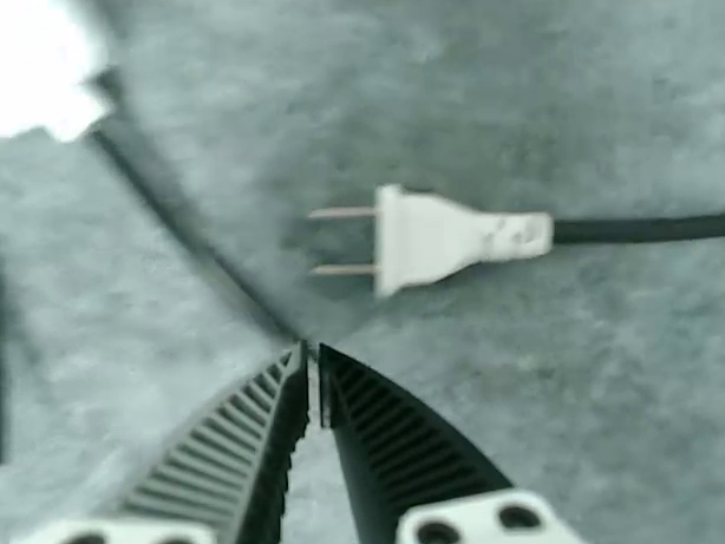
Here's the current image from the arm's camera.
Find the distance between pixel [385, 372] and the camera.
~136 millimeters
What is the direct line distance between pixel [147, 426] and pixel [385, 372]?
~64 millimeters
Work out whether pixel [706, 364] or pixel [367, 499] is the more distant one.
Pixel [706, 364]
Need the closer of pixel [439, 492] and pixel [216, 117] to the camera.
Pixel [439, 492]
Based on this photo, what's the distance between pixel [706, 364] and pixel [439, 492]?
~92 millimeters
